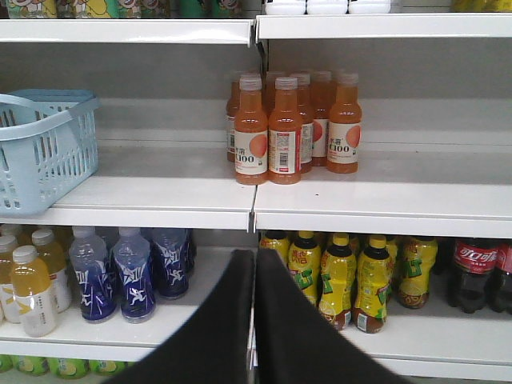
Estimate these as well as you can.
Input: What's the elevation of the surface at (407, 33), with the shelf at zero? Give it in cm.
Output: 27.9
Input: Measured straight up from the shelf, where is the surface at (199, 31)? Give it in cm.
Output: 28.3
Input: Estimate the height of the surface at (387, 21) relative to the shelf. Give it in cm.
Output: 29.4
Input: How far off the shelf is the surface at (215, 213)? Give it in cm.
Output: 0.0
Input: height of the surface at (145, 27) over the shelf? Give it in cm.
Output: 28.9
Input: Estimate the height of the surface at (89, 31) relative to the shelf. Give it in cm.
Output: 28.4
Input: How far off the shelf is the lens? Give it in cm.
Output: 31.1
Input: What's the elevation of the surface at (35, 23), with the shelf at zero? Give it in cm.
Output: 29.5
